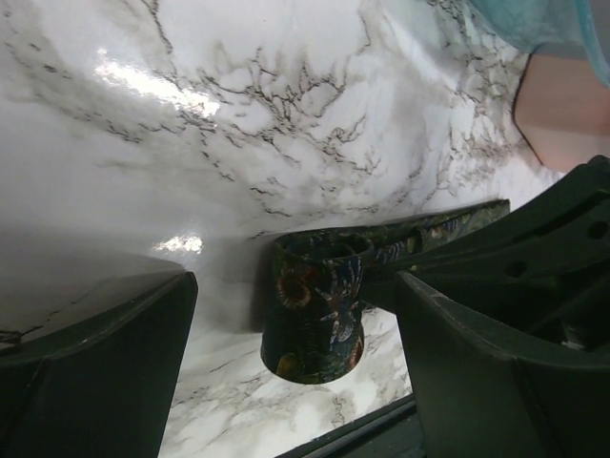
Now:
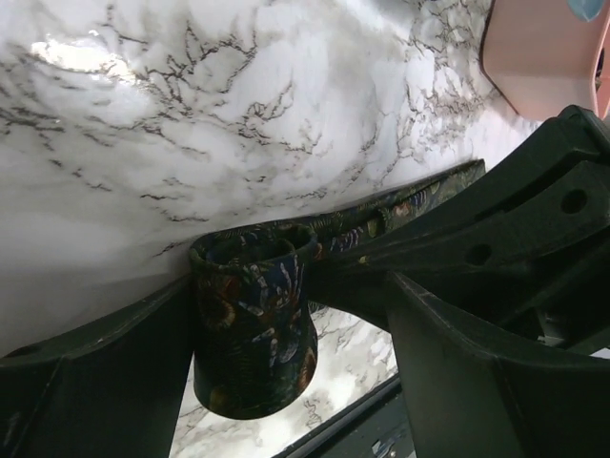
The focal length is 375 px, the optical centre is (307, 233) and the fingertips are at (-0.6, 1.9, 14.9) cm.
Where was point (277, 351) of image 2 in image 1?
[337, 331]
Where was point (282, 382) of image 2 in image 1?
[337, 357]
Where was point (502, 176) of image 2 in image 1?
[537, 208]
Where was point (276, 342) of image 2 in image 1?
[338, 323]
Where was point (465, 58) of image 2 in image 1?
[500, 110]
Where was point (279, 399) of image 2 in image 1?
[333, 371]
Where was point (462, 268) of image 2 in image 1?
[501, 279]
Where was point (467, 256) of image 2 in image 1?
[505, 269]
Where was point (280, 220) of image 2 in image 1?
[340, 228]
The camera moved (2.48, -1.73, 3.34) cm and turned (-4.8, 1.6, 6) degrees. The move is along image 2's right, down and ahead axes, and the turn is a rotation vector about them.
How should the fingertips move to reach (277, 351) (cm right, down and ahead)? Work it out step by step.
In image 1: (337, 331)
Lens distortion: small
Corrected for the turn = (337, 331) rotated by (4.8, -1.6, -6) degrees = (334, 295)
Disparity in x = 334 - 277 = 57 px
Pixels from centre = 334 - 307 = 27 px
Depth = (focal length * move right - pixels from centre * move ahead) / disparity = (375 * 2.48 - 27 * 3.34) / 57 = (930 - 90.18) / 57 = 839.82 / 57 = 14.7 cm
Right of the camera = (x - centre x) * depth / focal length = (277 - 307) * 14.7 / 375 = -1.2 cm
Down from the camera = (y - centre y) * depth / focal length = (351 - 233) * 14.7 / 375 = 4.6 cm
Offset = (right, down, depth) - fingertips = (-1.2, 4.6, 14.7) - (-0.6, 1.9, 14.9) = (-0.6, 2.7, -0.2) cm
Between the fingers? maybe
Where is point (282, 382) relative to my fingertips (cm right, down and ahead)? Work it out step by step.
In image 1: (337, 357)
Lens distortion: small
Corrected for the turn = (337, 357) rotated by (4.8, -1.6, -6) degrees = (337, 320)
Disparity in y = 320 - 382 = -62 px
Pixels from centre = 320 - 233 = 87 px
Depth = (focal length * move down - pixels from centre * move ahead) / disparity = (375 * (-1.73) - 87 * 3.34) / (-62) = (-648.75 - 290.58) / (-62) = -939.33 / (-62) = 15.2 cm
Right of the camera = (x - centre x) * depth / focal length = (282 - 307) * 15.2 / 375 = -1.0 cm
Down from the camera = (y - centre y) * depth / focal length = (382 - 233) * 15.2 / 375 = 6.0 cm
Offset = (right, down, depth) - fingertips = (-1.0, 6.0, 15.2) - (-0.6, 1.9, 14.9) = (-0.4, 4.1, 0.3) cm
Between the fingers? no
